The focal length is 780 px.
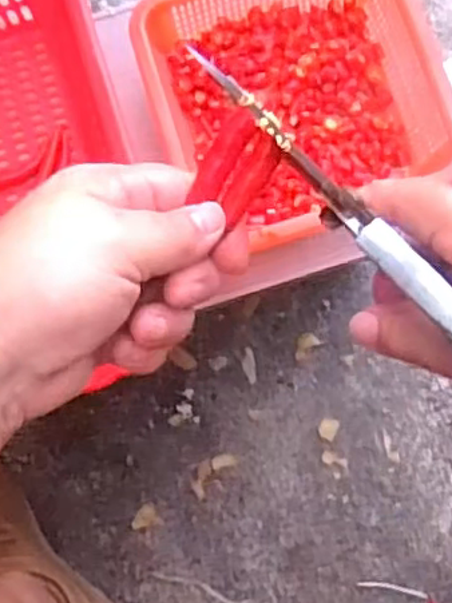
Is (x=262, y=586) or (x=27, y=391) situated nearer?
(x=27, y=391)

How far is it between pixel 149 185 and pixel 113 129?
6.71 inches

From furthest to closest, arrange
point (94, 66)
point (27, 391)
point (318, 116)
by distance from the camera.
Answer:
1. point (318, 116)
2. point (94, 66)
3. point (27, 391)

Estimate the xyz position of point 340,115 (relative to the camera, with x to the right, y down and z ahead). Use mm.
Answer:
(77, -125, 514)

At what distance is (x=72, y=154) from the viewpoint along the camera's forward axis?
0.526 metres

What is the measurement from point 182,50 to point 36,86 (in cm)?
10.9

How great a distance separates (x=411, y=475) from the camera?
0.700 metres

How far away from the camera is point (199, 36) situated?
0.511 metres

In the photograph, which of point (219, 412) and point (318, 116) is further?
point (219, 412)

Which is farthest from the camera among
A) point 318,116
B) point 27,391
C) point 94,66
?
point 318,116

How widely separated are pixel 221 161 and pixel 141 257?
54mm

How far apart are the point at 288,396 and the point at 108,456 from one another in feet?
0.560

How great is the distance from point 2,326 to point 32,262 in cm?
2.1

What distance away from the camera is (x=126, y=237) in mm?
257

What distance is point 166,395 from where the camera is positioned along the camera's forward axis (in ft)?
2.362

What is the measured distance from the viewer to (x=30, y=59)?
0.547 metres

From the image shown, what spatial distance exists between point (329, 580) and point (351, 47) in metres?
0.449

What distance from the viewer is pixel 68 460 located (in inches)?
28.57

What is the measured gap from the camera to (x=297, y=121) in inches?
19.96

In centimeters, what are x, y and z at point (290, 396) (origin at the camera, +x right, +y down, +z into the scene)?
(5.9, 8.6, 71.4)

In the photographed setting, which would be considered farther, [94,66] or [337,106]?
[337,106]

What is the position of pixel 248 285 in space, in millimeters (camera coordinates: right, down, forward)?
(15, -11, 514)

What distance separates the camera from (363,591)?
0.688 m
